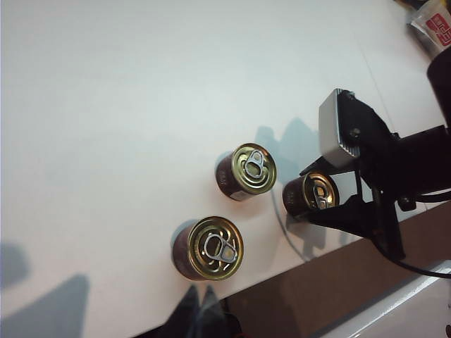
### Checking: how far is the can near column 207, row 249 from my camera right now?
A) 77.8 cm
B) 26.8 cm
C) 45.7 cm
B

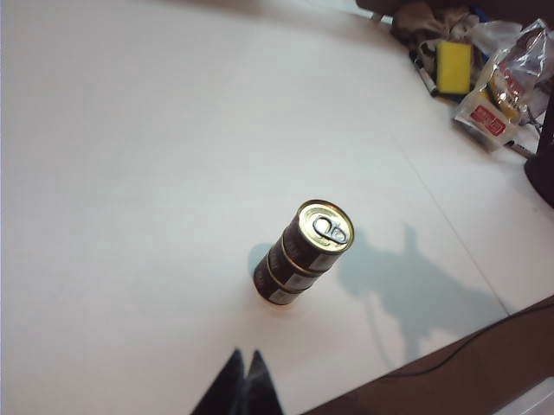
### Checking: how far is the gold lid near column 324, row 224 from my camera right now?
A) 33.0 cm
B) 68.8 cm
A

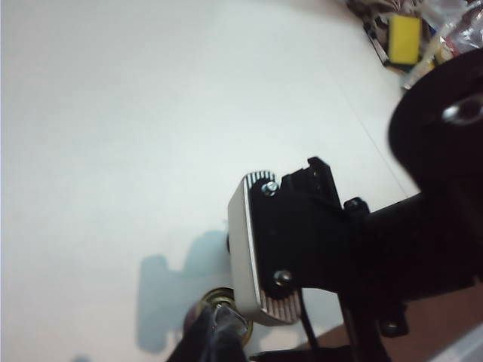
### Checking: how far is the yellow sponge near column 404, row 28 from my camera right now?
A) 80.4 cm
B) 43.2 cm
A

